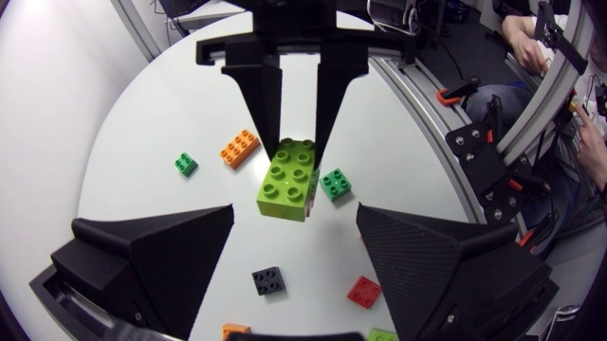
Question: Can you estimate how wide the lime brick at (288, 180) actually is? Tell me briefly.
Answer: The lime brick at (288, 180) is approximately 3.2 cm in width.

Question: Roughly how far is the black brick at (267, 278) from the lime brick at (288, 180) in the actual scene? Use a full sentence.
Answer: Taking depth into account, the black brick at (267, 278) and the lime brick at (288, 180) are 15.9 cm apart.

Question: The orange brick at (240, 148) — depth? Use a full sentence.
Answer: The camera's distance to the orange brick at (240, 148) comes out to 33.2 cm.

